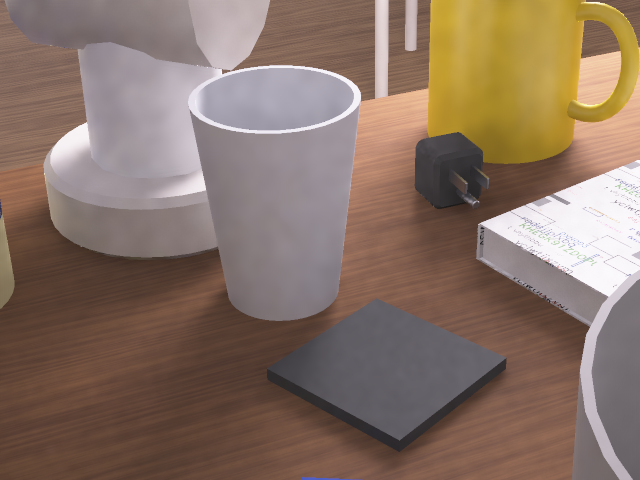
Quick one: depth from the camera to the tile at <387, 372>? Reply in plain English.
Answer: The estimated depth of the tile at <387, 372> from the camera is 49.9 centimetres.
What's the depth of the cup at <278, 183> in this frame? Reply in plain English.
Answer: The camera sees the cup at <278, 183> at a depth of 50.1 centimetres.
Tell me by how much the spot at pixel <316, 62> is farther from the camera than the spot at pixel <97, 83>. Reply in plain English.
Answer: From the viewpoint, the spot at pixel <316, 62> is farther than the spot at pixel <97, 83> by approximately 220.5 centimetres.
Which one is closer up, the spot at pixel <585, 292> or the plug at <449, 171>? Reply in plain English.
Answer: For the spot at pixel <585, 292> versus the plug at <449, 171>, closer to the camera is the spot at pixel <585, 292>.
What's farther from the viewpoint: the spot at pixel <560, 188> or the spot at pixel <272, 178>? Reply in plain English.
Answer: Seen from the camera, of the spot at pixel <560, 188> and the spot at pixel <272, 178> the further one is the spot at pixel <560, 188>.
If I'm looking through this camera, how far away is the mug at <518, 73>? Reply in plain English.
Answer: Along the camera's viewing axis, the mug at <518, 73> is 65.4 centimetres out.
